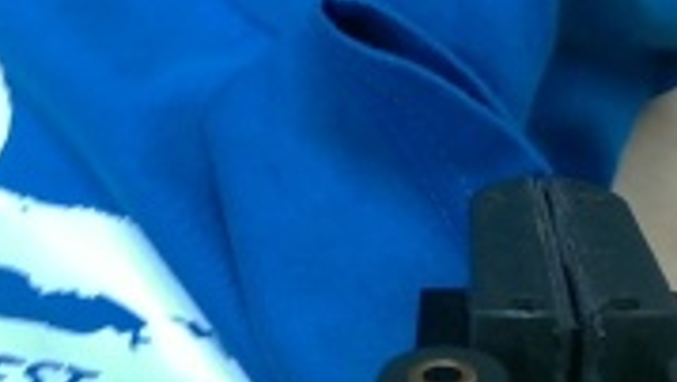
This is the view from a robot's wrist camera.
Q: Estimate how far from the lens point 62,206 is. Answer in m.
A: About 0.158m
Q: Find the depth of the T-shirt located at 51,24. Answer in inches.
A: About 6.9in
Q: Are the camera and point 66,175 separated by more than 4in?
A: Yes
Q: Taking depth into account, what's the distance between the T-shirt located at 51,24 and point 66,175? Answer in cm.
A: About 3.5cm
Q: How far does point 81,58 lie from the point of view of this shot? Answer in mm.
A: About 171mm
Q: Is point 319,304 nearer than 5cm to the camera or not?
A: No
